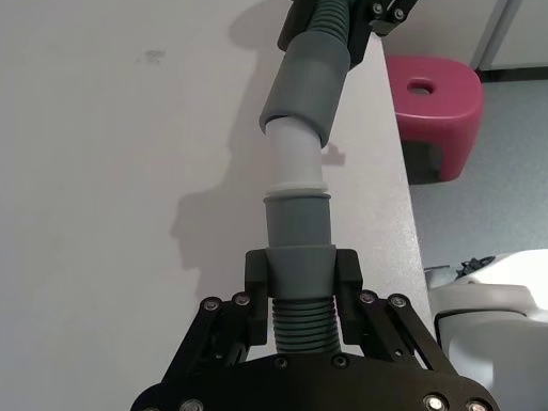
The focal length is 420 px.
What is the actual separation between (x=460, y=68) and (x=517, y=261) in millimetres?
888

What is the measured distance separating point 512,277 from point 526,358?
29.6 cm

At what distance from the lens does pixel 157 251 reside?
302 mm

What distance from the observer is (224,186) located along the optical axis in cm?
33.0

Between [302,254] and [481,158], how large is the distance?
5.658 feet

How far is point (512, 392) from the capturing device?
0.689 metres

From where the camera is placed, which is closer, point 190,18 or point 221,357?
point 221,357

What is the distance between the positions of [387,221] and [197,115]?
18.4cm

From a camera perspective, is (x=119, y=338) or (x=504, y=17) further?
(x=504, y=17)

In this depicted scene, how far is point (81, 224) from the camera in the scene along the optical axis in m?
0.315

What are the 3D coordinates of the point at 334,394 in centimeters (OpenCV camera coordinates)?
(1.7, 5.1, 11.2)

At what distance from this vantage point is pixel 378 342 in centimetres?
14.2

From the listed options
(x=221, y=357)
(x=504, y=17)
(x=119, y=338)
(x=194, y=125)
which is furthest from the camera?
(x=504, y=17)

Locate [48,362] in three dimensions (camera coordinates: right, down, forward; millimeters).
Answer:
(-142, 99, 264)

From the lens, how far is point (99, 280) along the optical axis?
0.958 feet

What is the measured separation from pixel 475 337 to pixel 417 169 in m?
1.040

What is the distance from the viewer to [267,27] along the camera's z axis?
1.395ft

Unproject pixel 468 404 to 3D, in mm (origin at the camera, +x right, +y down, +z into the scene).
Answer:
(53, 54, 110)

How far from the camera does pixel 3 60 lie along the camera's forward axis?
1.325ft

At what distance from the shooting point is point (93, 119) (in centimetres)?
36.7

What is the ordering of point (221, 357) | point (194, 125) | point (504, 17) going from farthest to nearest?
1. point (504, 17)
2. point (194, 125)
3. point (221, 357)

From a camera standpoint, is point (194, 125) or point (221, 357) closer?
point (221, 357)

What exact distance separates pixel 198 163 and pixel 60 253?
12.1 centimetres
